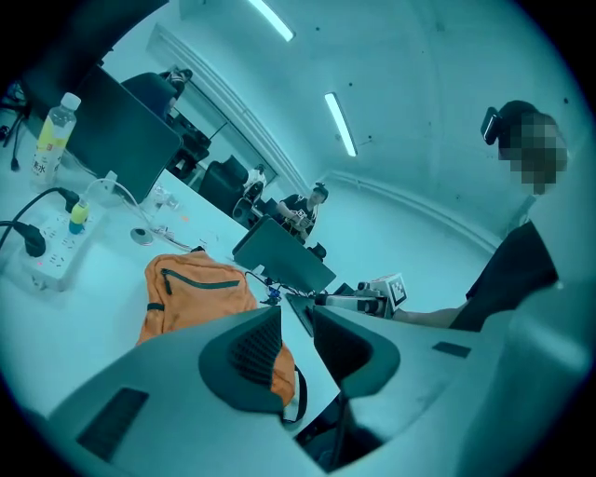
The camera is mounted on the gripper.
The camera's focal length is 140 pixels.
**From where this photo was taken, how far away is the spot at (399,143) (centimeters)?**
It's about 181.4 centimeters away.

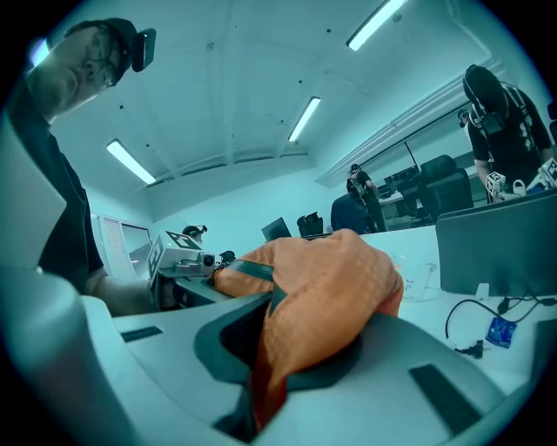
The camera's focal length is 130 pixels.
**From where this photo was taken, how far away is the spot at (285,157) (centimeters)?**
It's about 380.4 centimeters away.

